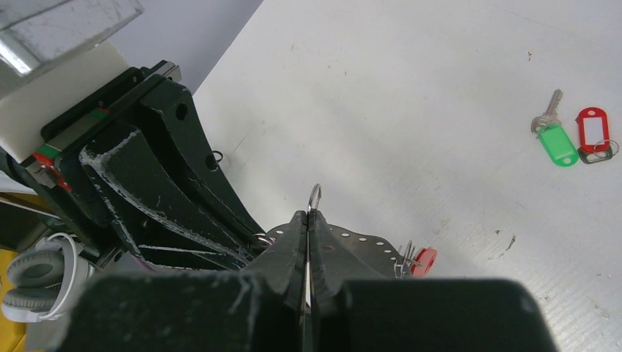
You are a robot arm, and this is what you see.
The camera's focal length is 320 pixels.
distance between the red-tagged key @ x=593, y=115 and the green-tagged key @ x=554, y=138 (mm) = 40
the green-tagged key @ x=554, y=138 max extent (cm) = 4
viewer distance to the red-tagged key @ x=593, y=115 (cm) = 32
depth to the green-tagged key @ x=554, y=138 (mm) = 325
